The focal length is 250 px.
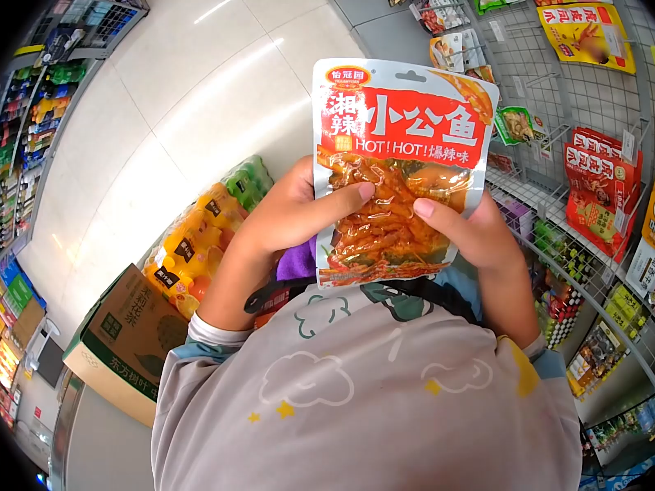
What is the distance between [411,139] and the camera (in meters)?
0.18

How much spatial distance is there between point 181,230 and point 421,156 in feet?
1.75

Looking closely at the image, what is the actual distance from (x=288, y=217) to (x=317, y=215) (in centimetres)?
2.6

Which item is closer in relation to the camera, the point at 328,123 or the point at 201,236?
the point at 328,123

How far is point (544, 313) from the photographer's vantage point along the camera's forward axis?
0.97 metres

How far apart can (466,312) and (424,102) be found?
0.24 metres

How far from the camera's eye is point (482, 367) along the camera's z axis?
179 millimetres

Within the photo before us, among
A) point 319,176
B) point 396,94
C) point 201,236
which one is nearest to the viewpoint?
point 396,94

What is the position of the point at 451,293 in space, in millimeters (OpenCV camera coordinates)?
(148, 59, 273)

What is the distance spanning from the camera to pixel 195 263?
524 mm

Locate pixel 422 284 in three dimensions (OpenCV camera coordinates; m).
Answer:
(0.115, 0.047, 0.287)

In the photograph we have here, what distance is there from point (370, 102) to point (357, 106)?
0.01m

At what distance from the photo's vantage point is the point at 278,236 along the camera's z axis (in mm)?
207

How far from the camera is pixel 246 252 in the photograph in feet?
0.76

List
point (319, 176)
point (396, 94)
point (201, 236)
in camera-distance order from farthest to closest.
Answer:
1. point (201, 236)
2. point (319, 176)
3. point (396, 94)

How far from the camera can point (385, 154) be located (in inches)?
7.43

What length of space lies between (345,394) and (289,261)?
138 millimetres

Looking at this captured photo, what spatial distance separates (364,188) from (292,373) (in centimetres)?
16.6

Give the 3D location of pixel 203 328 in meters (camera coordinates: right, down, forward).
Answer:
(-0.163, 0.108, 0.288)

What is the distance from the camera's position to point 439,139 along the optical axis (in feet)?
0.58

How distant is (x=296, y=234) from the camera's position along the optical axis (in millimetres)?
199

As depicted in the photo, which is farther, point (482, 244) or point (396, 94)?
point (482, 244)

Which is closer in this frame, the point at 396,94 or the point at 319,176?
the point at 396,94
